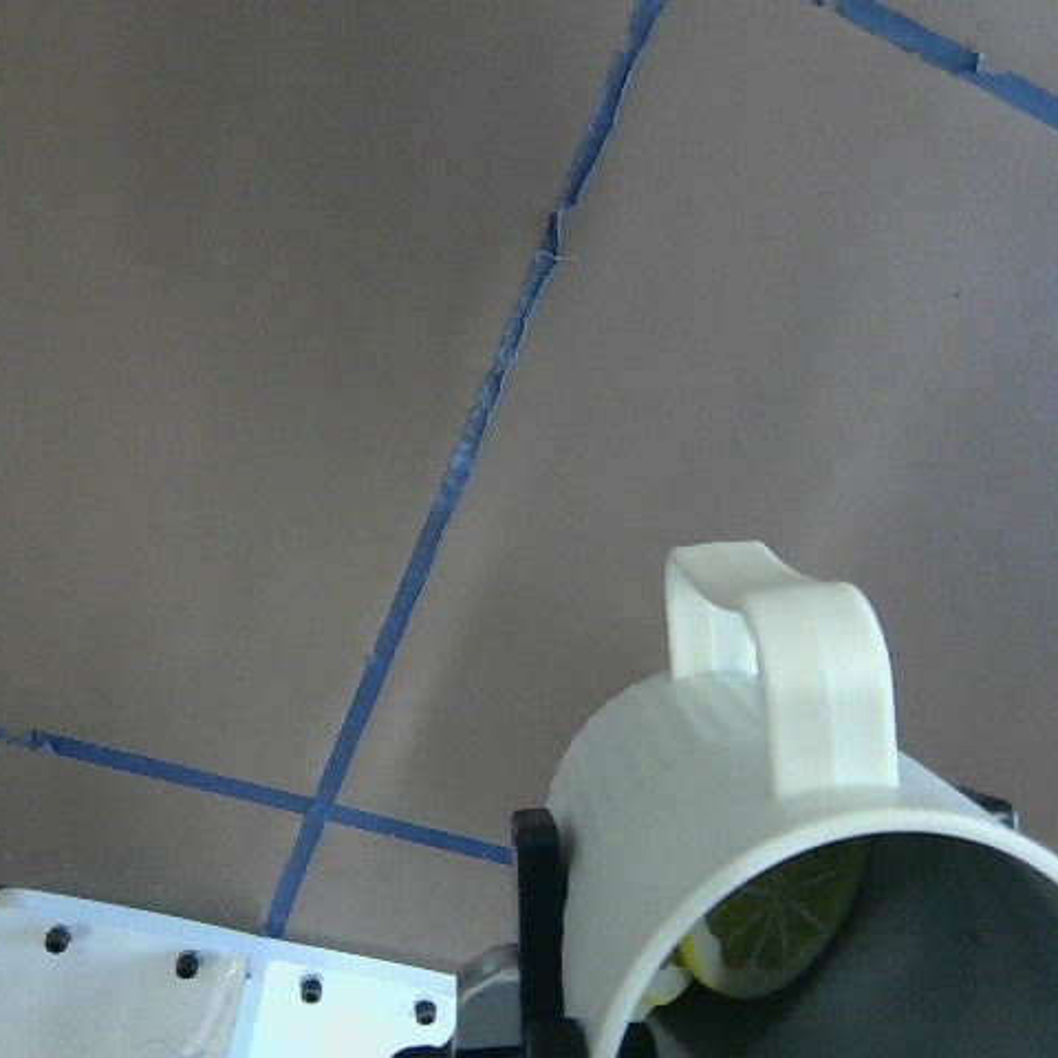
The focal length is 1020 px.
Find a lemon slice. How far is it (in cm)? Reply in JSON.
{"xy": [779, 920], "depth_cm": 20.9}
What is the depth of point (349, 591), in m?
0.438
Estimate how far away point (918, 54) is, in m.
0.381
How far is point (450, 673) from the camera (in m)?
0.460
